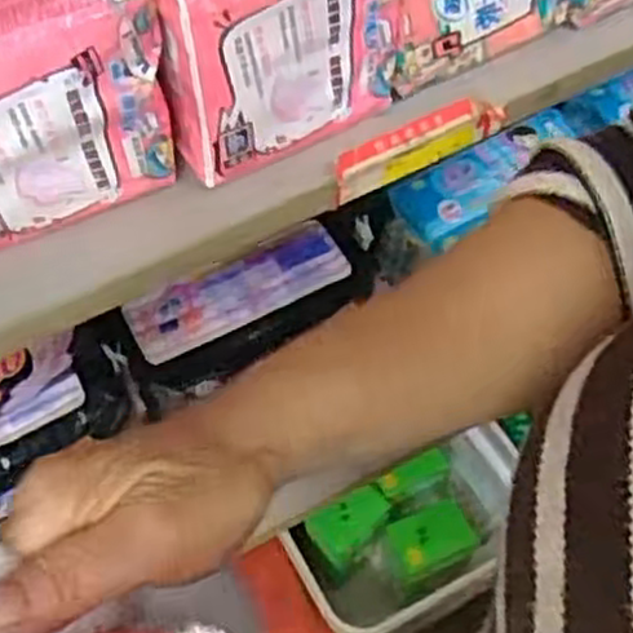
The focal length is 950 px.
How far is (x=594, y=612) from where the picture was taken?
9.76 inches

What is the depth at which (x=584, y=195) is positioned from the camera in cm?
36.0

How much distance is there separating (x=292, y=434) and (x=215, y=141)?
0.407 ft

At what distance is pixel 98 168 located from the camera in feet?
1.189

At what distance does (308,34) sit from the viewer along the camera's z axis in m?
0.351

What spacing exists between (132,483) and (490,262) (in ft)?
0.494

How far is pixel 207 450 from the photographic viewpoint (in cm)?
29.3

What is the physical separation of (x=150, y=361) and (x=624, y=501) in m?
0.359

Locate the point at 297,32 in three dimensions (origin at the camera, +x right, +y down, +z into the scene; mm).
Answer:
(-7, -106, 347)

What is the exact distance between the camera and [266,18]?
33.3 centimetres

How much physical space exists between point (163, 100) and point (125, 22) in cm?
4.5

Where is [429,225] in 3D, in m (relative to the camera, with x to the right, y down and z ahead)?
(0.079, -0.067, 0.686)

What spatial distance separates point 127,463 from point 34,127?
123 millimetres

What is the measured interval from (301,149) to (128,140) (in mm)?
78

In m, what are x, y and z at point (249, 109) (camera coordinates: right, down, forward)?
(-0.026, -0.081, 0.362)

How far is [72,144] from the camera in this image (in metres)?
0.345

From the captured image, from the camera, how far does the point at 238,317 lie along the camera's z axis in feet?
1.934

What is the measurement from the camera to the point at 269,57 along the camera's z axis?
0.348 m
